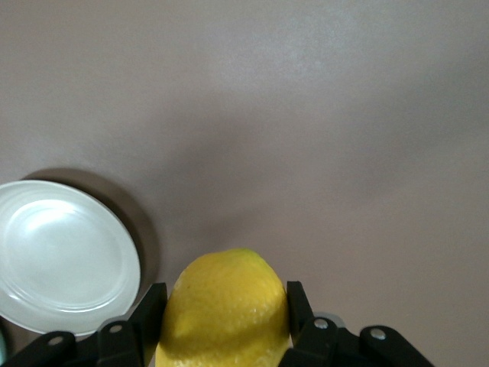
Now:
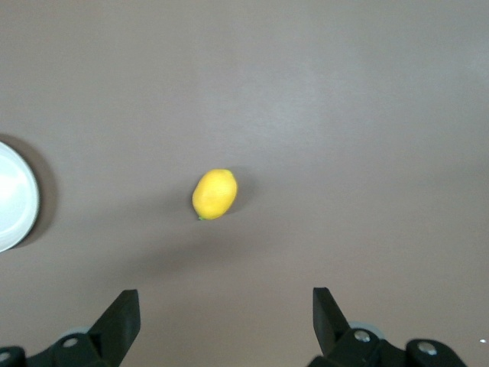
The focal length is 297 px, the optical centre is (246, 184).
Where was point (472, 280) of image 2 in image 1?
out of view
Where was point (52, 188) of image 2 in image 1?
[150, 230]
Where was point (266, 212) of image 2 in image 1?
[475, 201]
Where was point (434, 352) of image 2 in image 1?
on the gripper
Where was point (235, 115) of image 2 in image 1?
[420, 55]
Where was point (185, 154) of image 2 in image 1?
[340, 140]
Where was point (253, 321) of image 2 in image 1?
[456, 345]
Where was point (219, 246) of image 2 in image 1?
[404, 262]
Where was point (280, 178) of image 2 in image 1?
out of view
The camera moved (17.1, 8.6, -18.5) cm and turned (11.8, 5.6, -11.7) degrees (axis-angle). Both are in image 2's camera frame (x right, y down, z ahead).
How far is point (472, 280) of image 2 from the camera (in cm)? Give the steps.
Match in image 1: out of view, so can't triangulate
Depth: about 54.6 cm
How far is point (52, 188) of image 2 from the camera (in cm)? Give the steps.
Match in image 1: (150, 230)
Lens distortion: small
Corrected for the turn = (150, 230) rotated by (-11.8, -5.6, 11.7) degrees = (96, 272)
Shift in y = 272 - 188 = 84 px
Pixels from centre = 272 - 184 = 88 px
Depth = (focal length * move down - pixels from centre * move ahead) / shift = (297 * 8.6 - 88 * (-18.5)) / 84 = (2554.2 - (-1628)) / 84 = 4182.2 / 84 = 49.8 cm
